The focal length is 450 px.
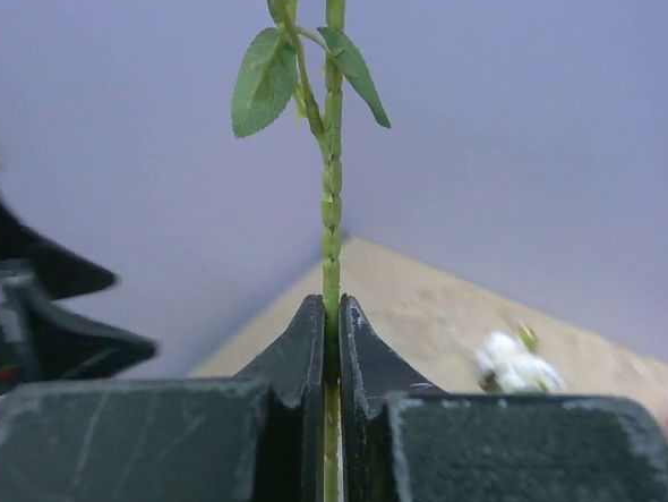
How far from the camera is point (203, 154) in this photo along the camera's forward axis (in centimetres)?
65.1

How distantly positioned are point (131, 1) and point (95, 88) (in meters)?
0.112

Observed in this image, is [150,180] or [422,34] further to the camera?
[150,180]

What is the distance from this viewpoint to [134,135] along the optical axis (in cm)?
57.2

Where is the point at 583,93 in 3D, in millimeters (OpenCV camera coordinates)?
(255, -161, 449)

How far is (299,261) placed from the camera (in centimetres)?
86.8

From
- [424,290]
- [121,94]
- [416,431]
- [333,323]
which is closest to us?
[416,431]

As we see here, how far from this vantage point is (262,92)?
108 mm

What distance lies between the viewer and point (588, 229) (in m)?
0.534

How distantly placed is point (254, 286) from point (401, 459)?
788 millimetres

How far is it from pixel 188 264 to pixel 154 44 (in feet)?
1.021

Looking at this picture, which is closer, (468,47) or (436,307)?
(468,47)

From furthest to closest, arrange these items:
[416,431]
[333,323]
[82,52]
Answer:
[82,52]
[333,323]
[416,431]

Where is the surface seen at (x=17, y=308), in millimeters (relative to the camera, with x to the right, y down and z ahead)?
(-162, 30, 226)

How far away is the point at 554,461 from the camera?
3.0cm

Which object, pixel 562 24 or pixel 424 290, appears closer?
pixel 562 24

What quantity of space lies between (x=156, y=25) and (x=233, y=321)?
1.554 ft

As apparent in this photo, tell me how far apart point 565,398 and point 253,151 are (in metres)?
0.717

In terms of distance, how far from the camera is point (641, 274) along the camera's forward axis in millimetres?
518

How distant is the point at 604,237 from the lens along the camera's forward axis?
0.525 metres

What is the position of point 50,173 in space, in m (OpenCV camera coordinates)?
(-0.332, -0.090, 0.518)

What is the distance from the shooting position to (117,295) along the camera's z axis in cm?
62.2

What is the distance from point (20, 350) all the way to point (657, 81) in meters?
0.533
